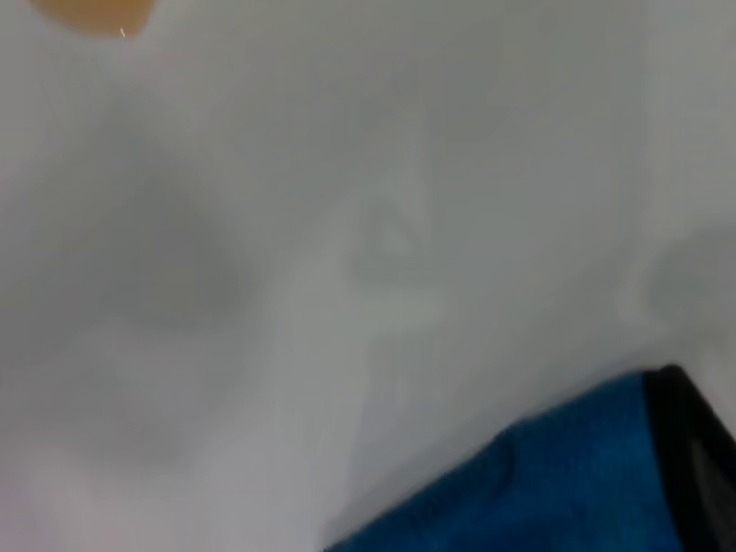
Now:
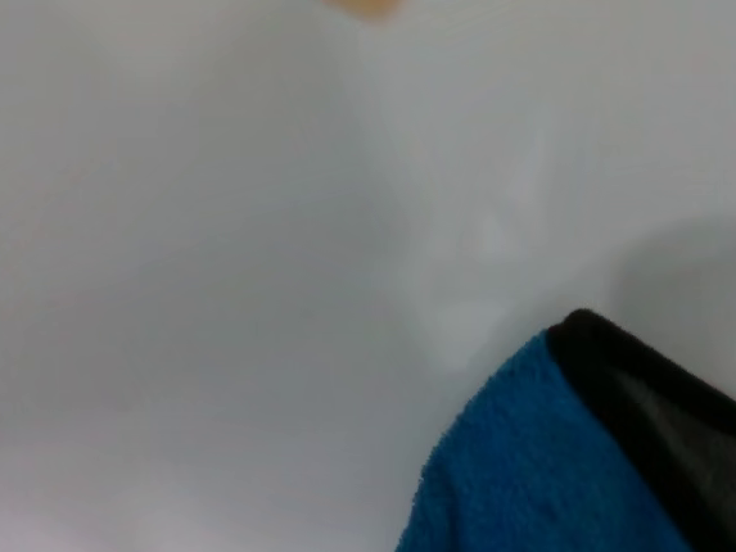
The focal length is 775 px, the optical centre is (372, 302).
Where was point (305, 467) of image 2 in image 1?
[148, 391]
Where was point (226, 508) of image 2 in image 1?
[91, 445]
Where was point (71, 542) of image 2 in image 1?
out of view
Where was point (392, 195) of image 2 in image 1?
[157, 141]
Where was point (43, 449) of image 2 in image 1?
out of view
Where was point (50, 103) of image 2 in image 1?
out of view
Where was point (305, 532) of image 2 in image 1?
[163, 445]
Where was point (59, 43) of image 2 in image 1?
out of view
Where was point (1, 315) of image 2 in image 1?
out of view
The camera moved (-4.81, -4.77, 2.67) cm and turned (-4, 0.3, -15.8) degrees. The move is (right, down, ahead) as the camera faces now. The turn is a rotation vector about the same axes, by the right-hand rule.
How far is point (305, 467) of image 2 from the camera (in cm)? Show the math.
In image 1: (148, 391)
Lens distortion: small
Without the rotation = (148, 391) rotated by (4, -0.3, 15.8) degrees = (136, 273)
Parallax in y = 273 - 467 = -194 px
Pixels from centre = 273 - 302 = -29 px
Depth = (focal length * move down - pixels from centre * move ahead) / parallax = (775 * (-4.77) - (-29) * 2.67) / (-194) = (-3696.75 - (-77.43)) / (-194) = -3619.32 / (-194) = 18.7 cm
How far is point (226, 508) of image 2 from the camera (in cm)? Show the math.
In image 1: (91, 445)
Lens distortion: small
Without the rotation = (91, 445) rotated by (4, -0.3, 15.8) degrees = (68, 309)
Parallax in y = 309 - 508 = -199 px
Pixels from centre = 309 - 302 = 7 px
Depth = (focal length * move down - pixels from centre * move ahead) / parallax = (775 * (-4.77) - 7 * 2.67) / (-199) = (-3696.75 - 18.69) / (-199) = -3715.44 / (-199) = 18.7 cm
